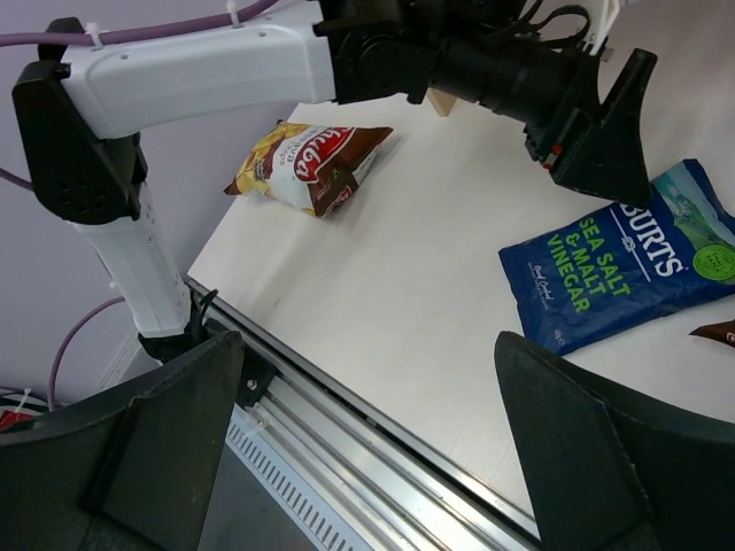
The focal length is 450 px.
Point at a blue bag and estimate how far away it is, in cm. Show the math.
Location: (626, 266)
Opposite edges: (597, 211), (650, 319)
Size in the image = sqrt((650 - 597)**2 + (319 - 211)**2) = 120 px
Actual size ~ 10.8 cm
Depth = focal length * actual size / size in the image = 450 * 10.8 / 120 = 40.5 cm
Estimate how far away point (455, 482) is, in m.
0.42
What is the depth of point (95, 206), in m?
0.36
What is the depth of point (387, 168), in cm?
66.2
